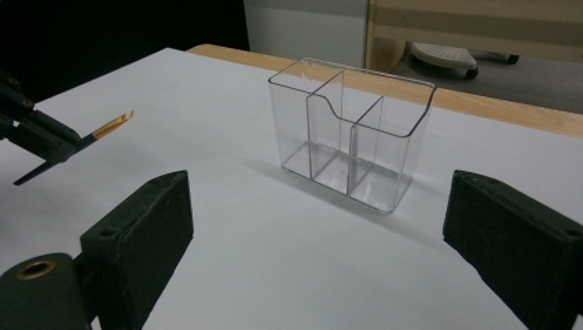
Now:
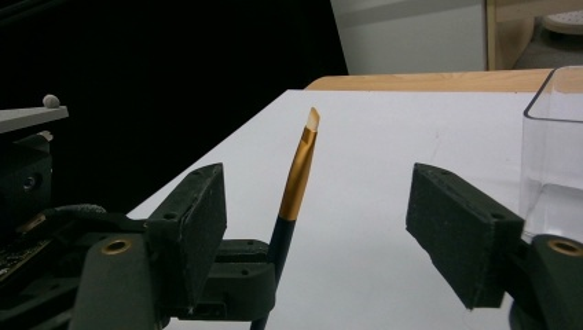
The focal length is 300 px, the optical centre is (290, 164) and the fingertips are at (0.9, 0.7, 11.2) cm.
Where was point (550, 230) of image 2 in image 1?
[300, 168]
